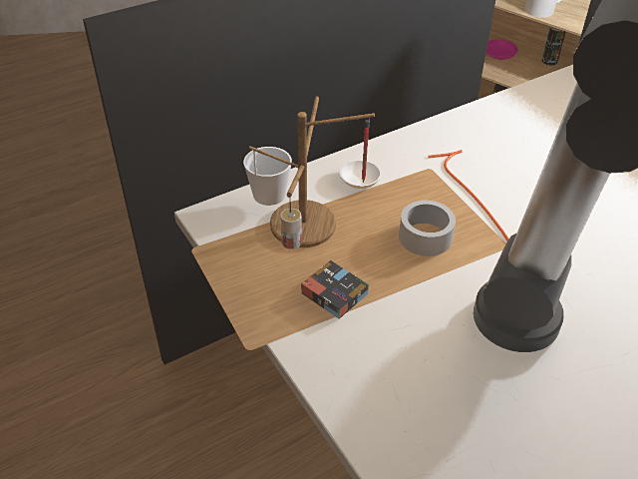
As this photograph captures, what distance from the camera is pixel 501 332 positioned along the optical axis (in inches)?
45.50

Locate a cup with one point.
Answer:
(271, 185)

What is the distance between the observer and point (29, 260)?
2.501 meters

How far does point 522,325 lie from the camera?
1.137 meters

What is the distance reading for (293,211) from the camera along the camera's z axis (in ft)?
3.886

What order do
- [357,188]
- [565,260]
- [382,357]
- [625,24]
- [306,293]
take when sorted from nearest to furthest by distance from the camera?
[625,24]
[565,260]
[382,357]
[306,293]
[357,188]

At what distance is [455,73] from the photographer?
209.3 centimetres

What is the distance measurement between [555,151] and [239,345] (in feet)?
4.829

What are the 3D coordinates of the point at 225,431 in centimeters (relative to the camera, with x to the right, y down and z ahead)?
(-25.8, 53.1, 203.8)

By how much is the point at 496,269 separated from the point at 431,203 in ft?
0.860

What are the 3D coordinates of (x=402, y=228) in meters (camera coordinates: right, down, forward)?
(0.149, -0.021, 1.322)

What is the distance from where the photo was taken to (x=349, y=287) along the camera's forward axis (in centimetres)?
123.2

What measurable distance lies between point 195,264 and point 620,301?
113.7 cm

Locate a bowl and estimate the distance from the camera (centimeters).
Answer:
(354,174), 148.2 centimeters

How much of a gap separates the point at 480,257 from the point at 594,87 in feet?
1.714

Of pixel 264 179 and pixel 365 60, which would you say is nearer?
pixel 264 179

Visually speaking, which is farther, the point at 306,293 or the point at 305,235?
the point at 305,235

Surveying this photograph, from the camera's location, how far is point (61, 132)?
9.940ft

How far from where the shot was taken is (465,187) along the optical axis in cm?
145.4
